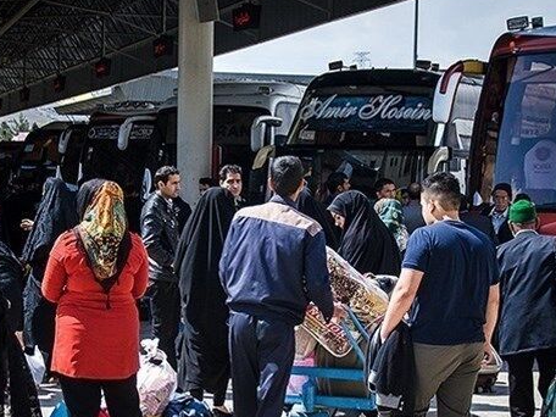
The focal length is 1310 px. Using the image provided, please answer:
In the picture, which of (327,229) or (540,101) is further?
(540,101)

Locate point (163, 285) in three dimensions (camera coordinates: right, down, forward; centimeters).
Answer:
(-93, 63, 1060)

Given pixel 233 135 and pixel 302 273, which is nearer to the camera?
pixel 302 273

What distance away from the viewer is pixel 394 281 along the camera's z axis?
30.2 feet

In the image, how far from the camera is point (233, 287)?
751cm

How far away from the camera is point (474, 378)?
7122mm

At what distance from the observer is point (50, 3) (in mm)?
41397

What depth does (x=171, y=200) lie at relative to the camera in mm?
10713

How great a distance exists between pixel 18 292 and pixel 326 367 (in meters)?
2.13

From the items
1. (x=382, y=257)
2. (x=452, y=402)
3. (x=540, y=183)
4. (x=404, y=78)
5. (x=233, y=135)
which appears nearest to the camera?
(x=452, y=402)

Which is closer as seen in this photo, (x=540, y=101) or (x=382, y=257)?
(x=382, y=257)

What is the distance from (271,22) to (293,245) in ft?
87.4

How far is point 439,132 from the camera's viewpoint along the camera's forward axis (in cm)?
1868

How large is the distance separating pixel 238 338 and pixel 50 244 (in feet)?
7.42

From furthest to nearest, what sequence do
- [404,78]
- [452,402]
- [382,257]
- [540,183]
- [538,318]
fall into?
1. [404,78]
2. [540,183]
3. [382,257]
4. [538,318]
5. [452,402]

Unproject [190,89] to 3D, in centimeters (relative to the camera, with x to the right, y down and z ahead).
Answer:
(-145, -197, 2172)

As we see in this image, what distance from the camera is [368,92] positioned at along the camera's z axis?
19325 millimetres

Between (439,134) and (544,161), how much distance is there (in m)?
4.65

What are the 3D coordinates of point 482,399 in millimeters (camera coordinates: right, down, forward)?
(1784, 1668, 11483)

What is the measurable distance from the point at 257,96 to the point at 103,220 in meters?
17.8

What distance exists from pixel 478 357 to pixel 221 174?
4040 millimetres

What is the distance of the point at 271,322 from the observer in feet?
24.2

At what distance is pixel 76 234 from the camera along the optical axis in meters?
7.45
